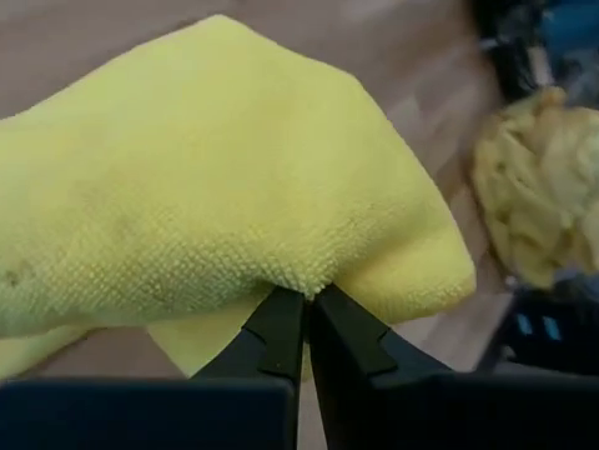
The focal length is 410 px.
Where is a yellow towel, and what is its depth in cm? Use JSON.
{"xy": [557, 179], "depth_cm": 41.6}
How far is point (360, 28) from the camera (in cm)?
37.0
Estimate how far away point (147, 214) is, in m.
0.104
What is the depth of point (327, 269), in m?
0.097
